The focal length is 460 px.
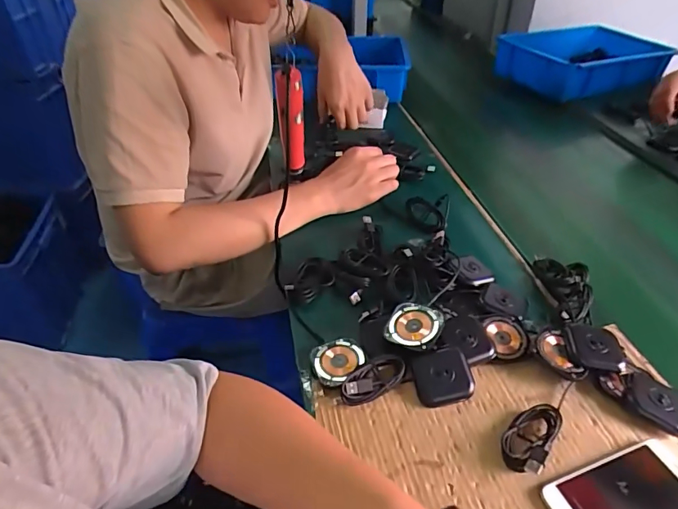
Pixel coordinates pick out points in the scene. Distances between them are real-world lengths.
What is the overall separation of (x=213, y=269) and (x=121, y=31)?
391 millimetres

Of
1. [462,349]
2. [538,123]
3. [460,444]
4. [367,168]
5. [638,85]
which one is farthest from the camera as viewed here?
[638,85]

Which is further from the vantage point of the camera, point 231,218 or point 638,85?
point 638,85

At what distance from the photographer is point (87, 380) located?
11.58 inches

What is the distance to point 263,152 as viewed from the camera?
2.716ft

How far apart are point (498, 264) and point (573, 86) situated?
73.1 centimetres

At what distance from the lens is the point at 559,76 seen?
112.6 centimetres

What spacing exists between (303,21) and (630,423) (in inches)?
40.56

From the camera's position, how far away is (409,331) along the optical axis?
515 millimetres

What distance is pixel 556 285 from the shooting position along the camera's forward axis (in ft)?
1.984

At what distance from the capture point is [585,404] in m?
0.470

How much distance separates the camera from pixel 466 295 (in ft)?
1.929

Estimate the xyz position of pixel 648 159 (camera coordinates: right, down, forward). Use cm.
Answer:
(61.9, -18.9, 92.3)

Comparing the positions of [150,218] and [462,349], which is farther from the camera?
[150,218]

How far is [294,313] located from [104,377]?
0.300 m

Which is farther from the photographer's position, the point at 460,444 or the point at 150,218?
the point at 150,218

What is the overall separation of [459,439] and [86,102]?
651mm

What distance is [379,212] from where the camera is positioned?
2.448 feet

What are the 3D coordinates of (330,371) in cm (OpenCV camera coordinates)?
(-0.9, 12.9, 51.1)

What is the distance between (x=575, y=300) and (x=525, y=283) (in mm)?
67

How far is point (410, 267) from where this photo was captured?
0.624 m

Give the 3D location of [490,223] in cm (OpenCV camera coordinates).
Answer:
(23.9, -4.8, 72.7)

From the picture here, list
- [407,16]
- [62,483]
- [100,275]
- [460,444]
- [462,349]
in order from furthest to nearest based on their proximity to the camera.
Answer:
[407,16] > [100,275] > [462,349] > [460,444] > [62,483]
